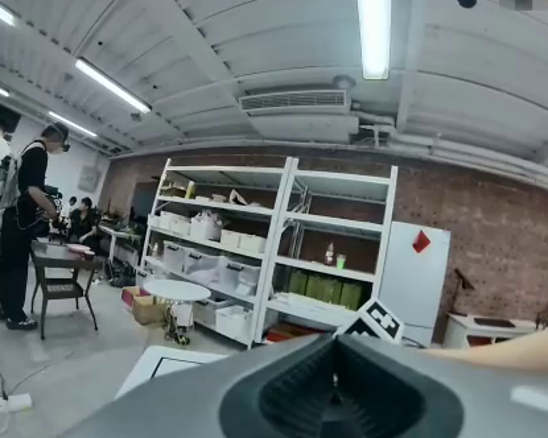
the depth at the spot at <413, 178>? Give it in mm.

1985 millimeters

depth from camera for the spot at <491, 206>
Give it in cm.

147 centimeters

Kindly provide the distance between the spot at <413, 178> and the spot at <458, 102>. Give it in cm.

101 centimeters

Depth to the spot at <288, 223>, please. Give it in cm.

207 centimeters

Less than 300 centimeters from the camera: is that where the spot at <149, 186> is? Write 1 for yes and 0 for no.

0

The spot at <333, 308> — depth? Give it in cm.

161 centimeters

